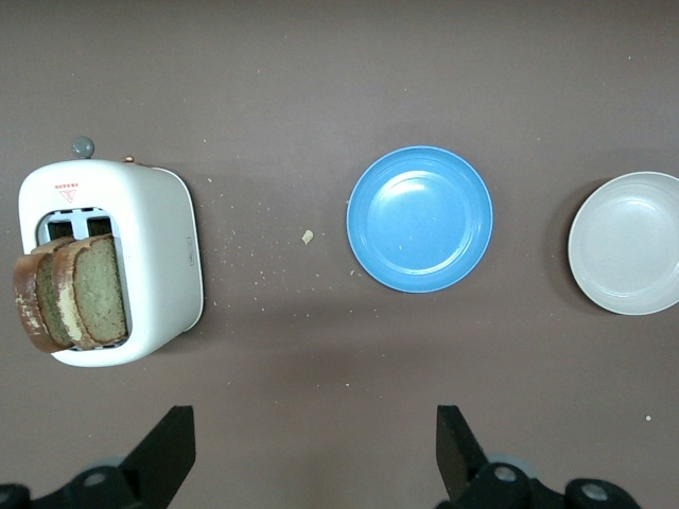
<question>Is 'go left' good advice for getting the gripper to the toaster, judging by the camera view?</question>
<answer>Yes.</answer>
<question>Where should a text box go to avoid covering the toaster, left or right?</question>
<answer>Right.</answer>
